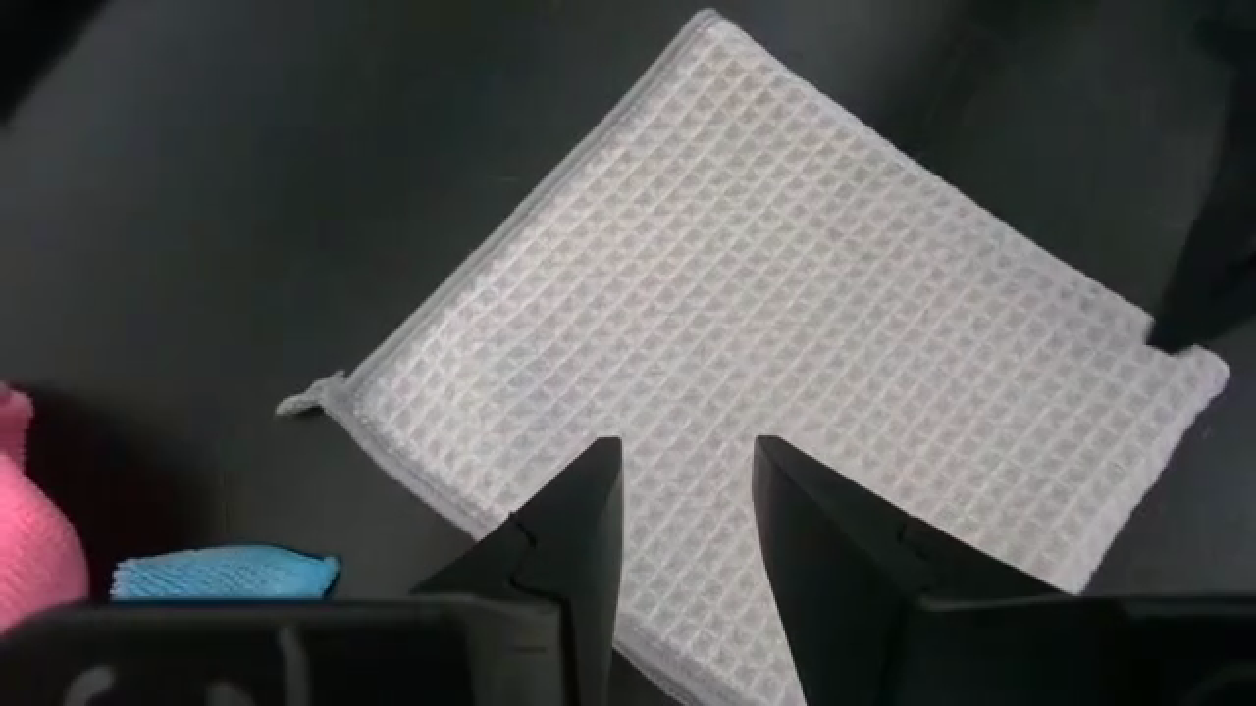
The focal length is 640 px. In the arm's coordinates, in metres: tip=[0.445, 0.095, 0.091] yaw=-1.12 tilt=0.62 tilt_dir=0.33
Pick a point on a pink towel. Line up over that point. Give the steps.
Pink towel: at (42, 550)
Spot straight below the gripper: (643, 496)
Error right in the image ≈ -0.147 m
Error up in the image ≈ -0.015 m
Image right, in the arm's axes = (cos(yaw), sin(yaw)) = (cos(-1.12), sin(-1.12)) = (0.436, -0.900)
Image up, in the arm's axes = (-sin(yaw), cos(yaw)) = (0.900, 0.436)
Move = error right · image right + error up · image up = -0.147 · (0.436, -0.900) + (-0.015) · (0.900, 0.436) = (-0.078, 0.126) m
Target = tip + move = (0.445, 0.095) + (-0.078, 0.126) = (0.367, 0.221) m
Distance to move = √((-0.078)² + 0.126²) = 0.148 m
Lined up before the move (within 0.02 m)? 0.148 ≥ 0.02, so no
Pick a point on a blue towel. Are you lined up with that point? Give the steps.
Blue towel: at (224, 571)
Spot straight below the gripper: (643, 496)
Error right in the image ≈ -0.116 m
Error up in the image ≈ -0.022 m
Image right, in the arm's axes = (cos(yaw), sin(yaw)) = (cos(-1.12), sin(-1.12)) = (0.436, -0.900)
Image up, in the arm's axes = (-sin(yaw), cos(yaw)) = (0.900, 0.436)
Move = error right · image right + error up · image up = -0.116 · (0.436, -0.900) + (-0.022) · (0.900, 0.436) = (-0.070, 0.095) m
Target = tip + move = (0.445, 0.095) + (-0.070, 0.095) = (0.375, 0.190) m
Distance to move = √((-0.070)² + 0.095²) = 0.118 m
Lined up (within 0.02 m)? 0.118 ≥ 0.02, so no
